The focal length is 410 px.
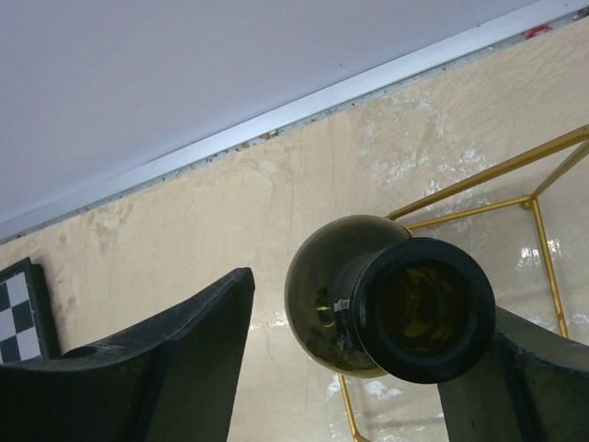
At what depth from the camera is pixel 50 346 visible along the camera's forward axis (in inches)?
20.92

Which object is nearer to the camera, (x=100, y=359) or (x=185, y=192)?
(x=100, y=359)

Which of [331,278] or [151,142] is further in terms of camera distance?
[151,142]

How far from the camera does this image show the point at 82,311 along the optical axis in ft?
1.747

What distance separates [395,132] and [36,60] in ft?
0.921

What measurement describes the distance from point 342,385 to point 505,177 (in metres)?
0.230

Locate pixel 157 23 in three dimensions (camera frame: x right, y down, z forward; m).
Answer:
(-0.092, -0.134, 0.288)

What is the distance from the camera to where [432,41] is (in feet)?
1.168

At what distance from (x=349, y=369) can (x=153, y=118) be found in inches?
13.42

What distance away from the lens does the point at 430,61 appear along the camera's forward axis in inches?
14.06

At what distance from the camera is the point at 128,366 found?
73 millimetres

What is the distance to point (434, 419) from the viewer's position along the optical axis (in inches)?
13.21

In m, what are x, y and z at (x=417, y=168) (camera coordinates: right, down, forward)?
(0.110, -0.047, 0.355)

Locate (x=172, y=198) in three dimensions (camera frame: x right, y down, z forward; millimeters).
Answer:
(-136, -25, 479)

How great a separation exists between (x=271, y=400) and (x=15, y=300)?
1.226 ft

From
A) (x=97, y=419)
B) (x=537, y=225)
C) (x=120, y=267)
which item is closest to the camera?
(x=97, y=419)

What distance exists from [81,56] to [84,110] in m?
0.082

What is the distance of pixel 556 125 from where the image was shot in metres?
0.306

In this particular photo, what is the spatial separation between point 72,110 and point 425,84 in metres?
0.313

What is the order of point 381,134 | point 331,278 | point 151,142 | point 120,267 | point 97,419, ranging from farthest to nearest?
point 120,267 > point 151,142 > point 381,134 > point 331,278 > point 97,419

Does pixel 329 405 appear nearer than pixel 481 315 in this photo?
No

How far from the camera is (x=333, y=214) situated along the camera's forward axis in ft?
1.276

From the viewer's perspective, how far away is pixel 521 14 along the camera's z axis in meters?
0.329
